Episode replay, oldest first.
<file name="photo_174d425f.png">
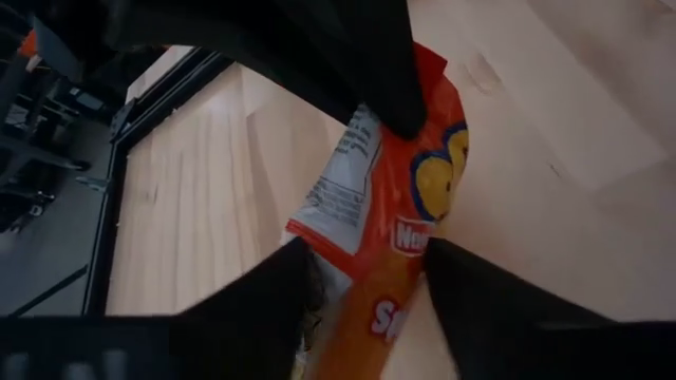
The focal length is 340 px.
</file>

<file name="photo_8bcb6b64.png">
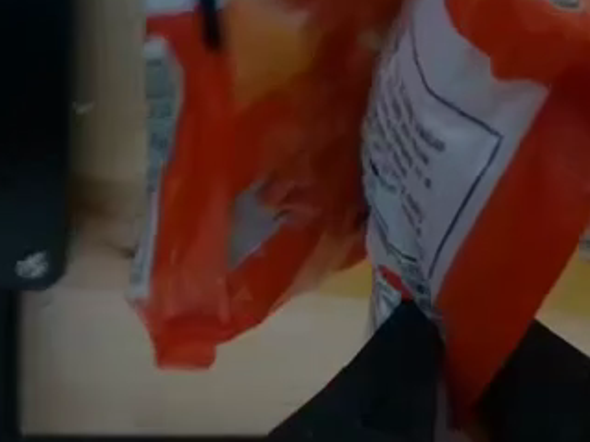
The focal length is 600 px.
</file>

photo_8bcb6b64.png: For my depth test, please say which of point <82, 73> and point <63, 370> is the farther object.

point <63, 370>

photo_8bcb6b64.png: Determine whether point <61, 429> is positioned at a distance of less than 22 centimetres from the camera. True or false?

False

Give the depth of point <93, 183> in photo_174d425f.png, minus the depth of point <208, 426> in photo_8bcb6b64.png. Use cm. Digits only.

21.3

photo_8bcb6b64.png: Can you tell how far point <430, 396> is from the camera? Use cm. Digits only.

6.9

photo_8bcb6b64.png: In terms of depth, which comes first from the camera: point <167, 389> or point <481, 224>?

point <481, 224>

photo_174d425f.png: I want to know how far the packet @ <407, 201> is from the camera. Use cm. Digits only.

9.4

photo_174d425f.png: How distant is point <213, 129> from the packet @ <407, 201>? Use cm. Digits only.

38.0

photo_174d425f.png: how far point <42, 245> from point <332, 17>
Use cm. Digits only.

368.4

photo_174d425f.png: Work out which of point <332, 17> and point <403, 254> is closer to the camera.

point <332, 17>

